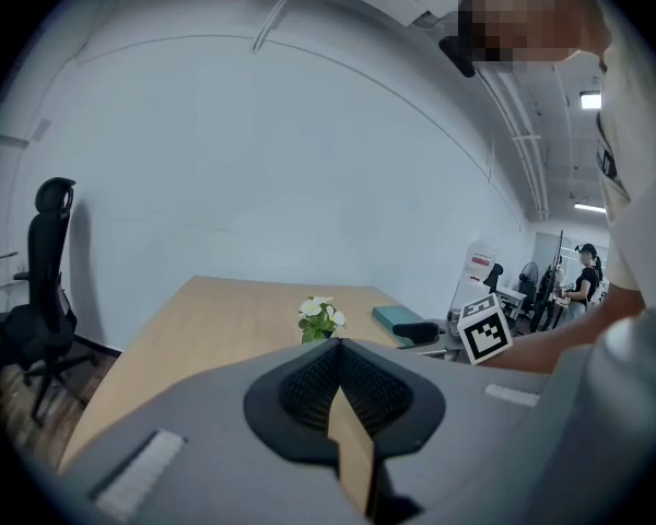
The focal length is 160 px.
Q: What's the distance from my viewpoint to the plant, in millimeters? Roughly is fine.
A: About 335 mm from the camera.
